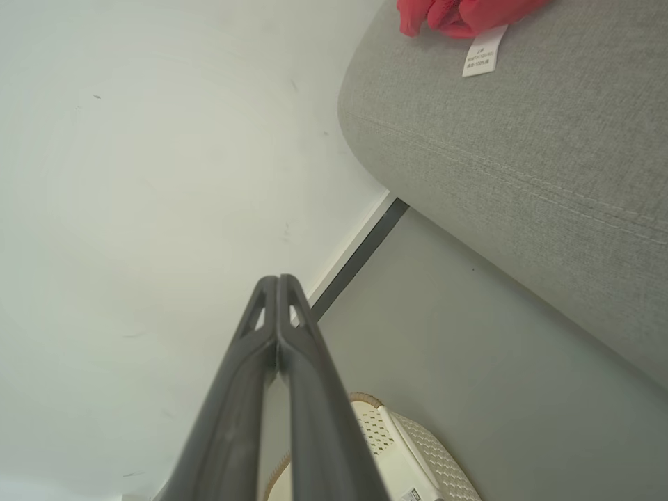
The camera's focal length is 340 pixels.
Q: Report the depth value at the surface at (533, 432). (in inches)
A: 16.8
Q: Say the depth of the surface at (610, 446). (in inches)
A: 14.7
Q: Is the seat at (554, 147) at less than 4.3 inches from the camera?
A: Nope
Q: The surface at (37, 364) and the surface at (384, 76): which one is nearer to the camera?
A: surface at (384, 76)
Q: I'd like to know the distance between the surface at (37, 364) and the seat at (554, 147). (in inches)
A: 33.3
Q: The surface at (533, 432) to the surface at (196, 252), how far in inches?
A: 22.8
